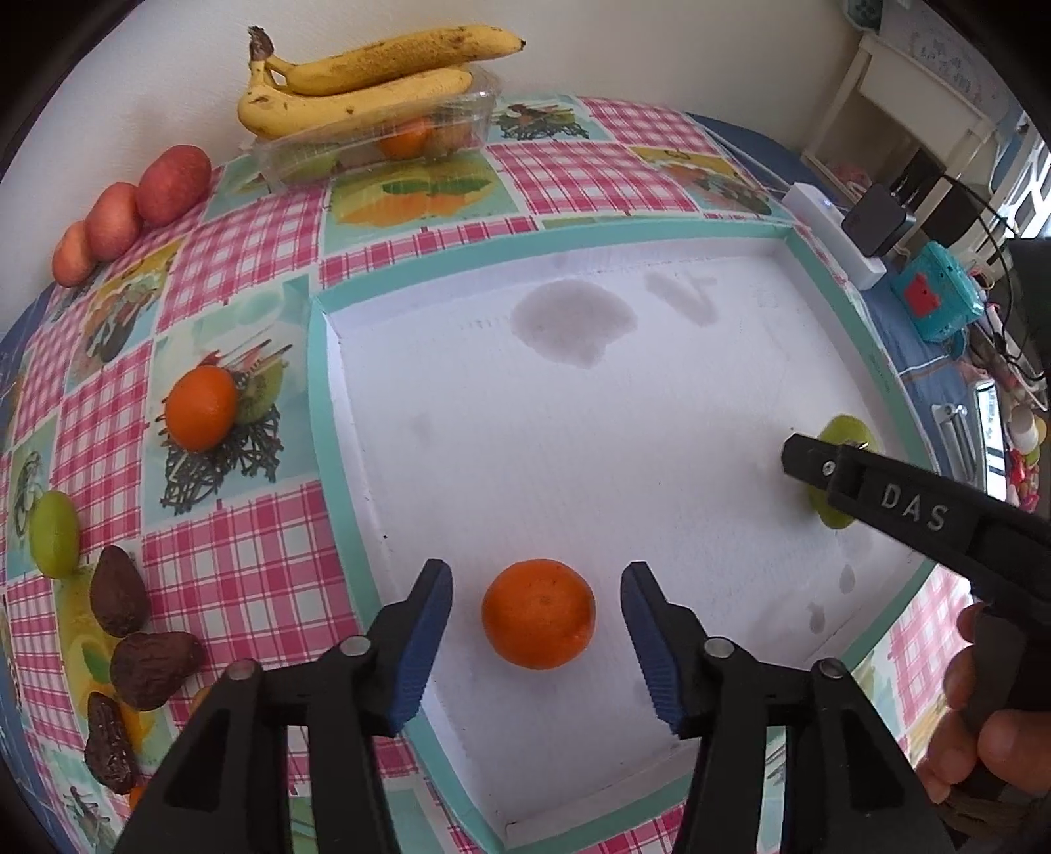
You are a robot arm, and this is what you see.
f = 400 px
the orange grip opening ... 3.6 cm
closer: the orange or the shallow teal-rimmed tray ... the orange
